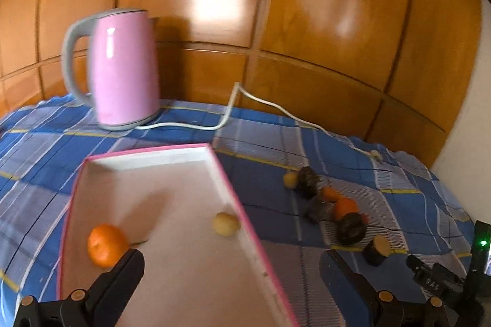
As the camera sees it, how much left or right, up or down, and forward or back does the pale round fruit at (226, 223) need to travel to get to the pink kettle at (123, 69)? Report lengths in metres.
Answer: 0.188 to the left, then 0.249 up, then 0.085 forward
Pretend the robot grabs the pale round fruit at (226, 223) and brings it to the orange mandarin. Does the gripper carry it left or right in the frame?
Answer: left
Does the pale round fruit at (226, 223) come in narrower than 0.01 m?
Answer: No.
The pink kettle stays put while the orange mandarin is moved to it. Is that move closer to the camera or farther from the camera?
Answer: farther
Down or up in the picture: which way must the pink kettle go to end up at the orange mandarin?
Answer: down
